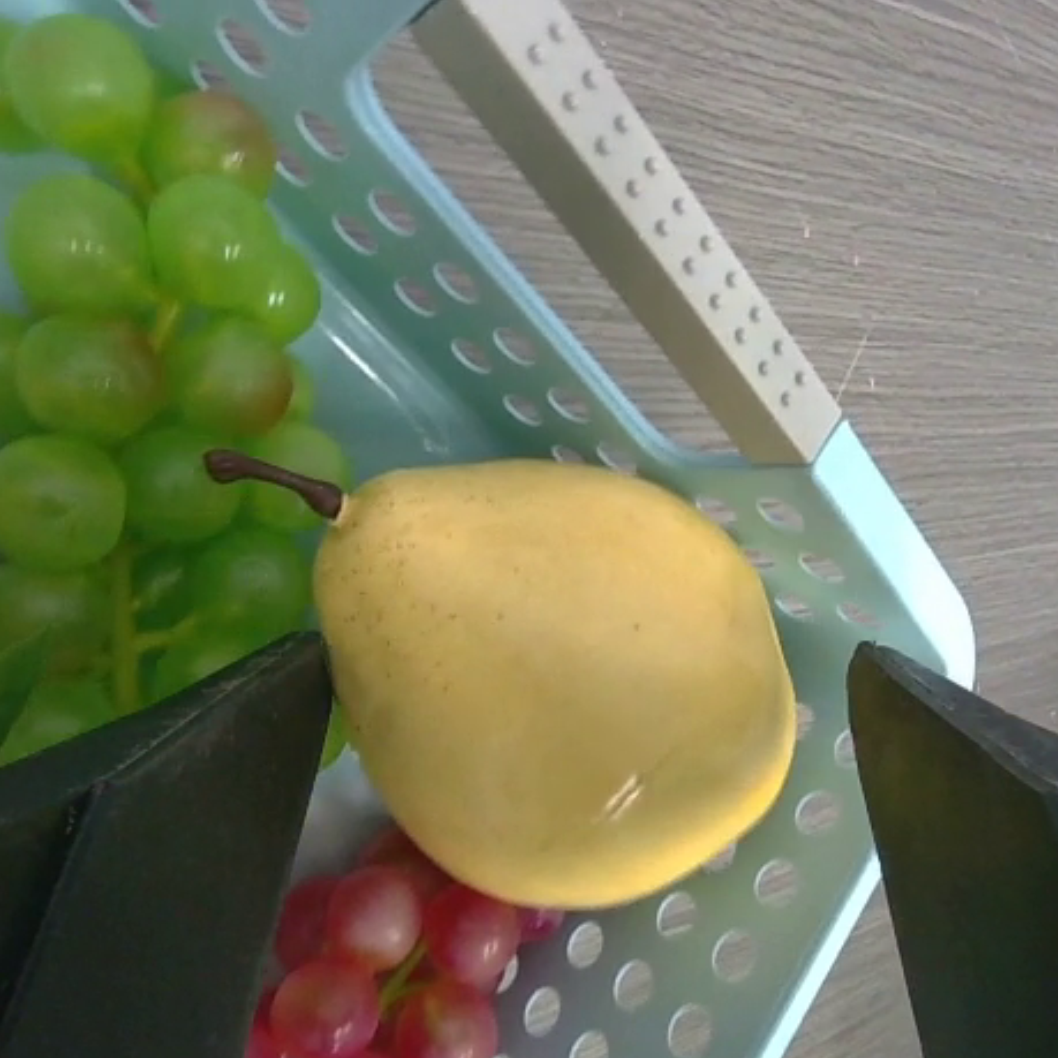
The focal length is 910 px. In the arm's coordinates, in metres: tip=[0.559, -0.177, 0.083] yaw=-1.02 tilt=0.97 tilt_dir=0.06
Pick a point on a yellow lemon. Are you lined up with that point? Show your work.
Yellow lemon: at (554, 676)
Going straight down, the gripper lands at: (586, 655)
Gap right in the picture ≈ -0.014 m
Gap up in the picture ≈ 0.000 m
Picture right, in the arm's axes = (cos(yaw), sin(yaw)) = (cos(-1.02), sin(-1.02)) = (0.523, -0.852)
Picture up, in the arm's axes = (-sin(yaw), cos(yaw)) = (0.852, 0.523)
Move = gap right × picture right + gap up × picture up = -0.014 × (0.523, -0.852) + 0.000 × (0.852, 0.523) = (-0.007, 0.012) m
New position = tip + move = (0.559, -0.177) + (-0.007, 0.012) = (0.552, -0.165) m
Distance to move = √((-0.007)² + 0.012²) = 0.014 m
Lined up (within 0.02 m)? 0.014 < 0.02, so yes
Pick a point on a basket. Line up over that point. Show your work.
Basket: at (877, 600)
Going straight down, the gripper lands at: (586, 655)
Gap right in the picture ≈ 0.042 m
Gap up in the picture ≈ 0.009 m
Picture right, in the arm's axes = (cos(yaw), sin(yaw)) = (cos(-1.02), sin(-1.02)) = (0.523, -0.852)
Picture up, in the arm's axes = (-sin(yaw), cos(yaw)) = (0.852, 0.523)
Move = gap right × picture right + gap up × picture up = 0.042 × (0.523, -0.852) + 0.009 × (0.852, 0.523) = (0.030, -0.031) m
New position = tip + move = (0.559, -0.177) + (0.030, -0.031) = (0.589, -0.208) m
Distance to move = √(0.030² + (-0.031)²) = 0.043 m
Lined up before moving (within 0.02 m)? 0.043 ≥ 0.02, so no
